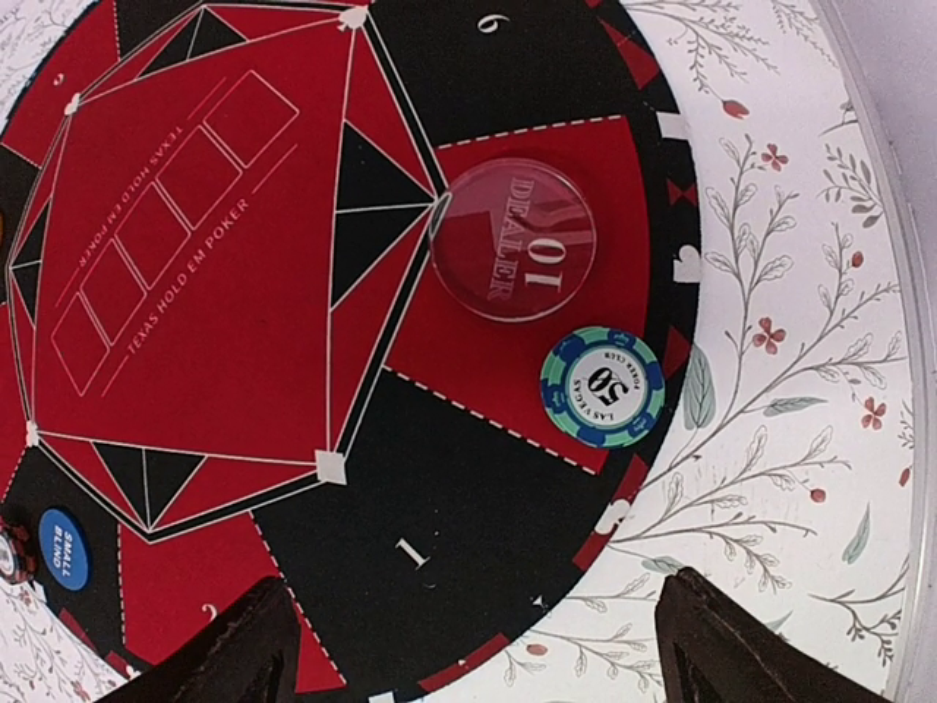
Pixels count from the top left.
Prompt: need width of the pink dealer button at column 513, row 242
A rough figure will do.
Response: 6 cm.

